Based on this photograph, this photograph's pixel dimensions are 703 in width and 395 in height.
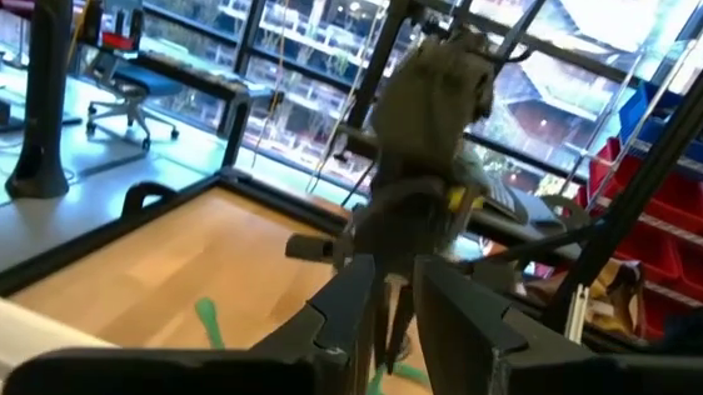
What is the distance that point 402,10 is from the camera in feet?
3.458

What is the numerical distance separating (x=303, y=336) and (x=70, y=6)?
7.442ft

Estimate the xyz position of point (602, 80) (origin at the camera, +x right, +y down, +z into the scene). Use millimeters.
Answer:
(1935, -902, 3133)

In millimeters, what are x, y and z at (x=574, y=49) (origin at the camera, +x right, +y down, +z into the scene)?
(1704, -1131, 3099)

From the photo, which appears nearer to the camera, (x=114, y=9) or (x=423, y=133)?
(x=423, y=133)

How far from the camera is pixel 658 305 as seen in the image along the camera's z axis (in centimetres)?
222.9

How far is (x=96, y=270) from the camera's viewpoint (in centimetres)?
49.5

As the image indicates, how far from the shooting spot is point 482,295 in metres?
0.077

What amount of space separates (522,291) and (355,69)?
280.0cm

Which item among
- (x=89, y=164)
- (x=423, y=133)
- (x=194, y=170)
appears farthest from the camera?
(x=194, y=170)

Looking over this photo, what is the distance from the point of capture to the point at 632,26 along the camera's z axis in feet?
9.802

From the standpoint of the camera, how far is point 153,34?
3.422 meters

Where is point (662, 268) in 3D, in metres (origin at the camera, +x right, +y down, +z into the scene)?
(1.698, 0.387, 2.207)

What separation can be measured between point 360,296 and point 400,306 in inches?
9.62

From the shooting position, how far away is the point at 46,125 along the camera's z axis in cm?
193.0

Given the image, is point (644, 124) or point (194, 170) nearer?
point (644, 124)

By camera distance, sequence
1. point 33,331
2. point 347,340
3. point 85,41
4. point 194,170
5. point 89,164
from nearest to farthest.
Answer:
point 347,340 < point 33,331 < point 85,41 < point 89,164 < point 194,170

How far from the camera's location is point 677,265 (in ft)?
7.195

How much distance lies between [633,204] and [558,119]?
2.912 meters

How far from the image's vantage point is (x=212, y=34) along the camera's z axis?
11.102 feet

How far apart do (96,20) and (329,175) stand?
185.6 cm

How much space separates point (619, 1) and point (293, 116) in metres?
2.614
